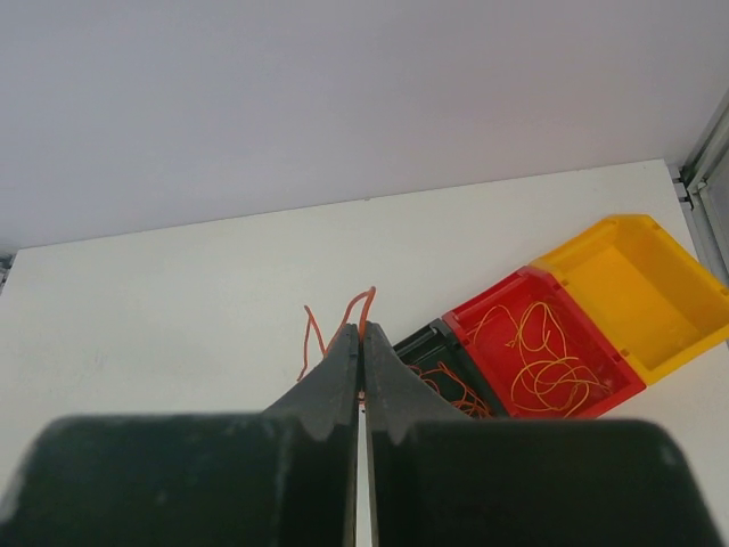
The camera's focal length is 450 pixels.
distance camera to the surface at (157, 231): 75.6 centimeters.
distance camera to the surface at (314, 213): 67.9 centimeters.
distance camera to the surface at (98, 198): 67.7 centimeters.
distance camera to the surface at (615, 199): 56.1 centimeters.
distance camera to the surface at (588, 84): 46.9 centimeters.
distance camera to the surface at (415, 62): 44.9 centimeters.
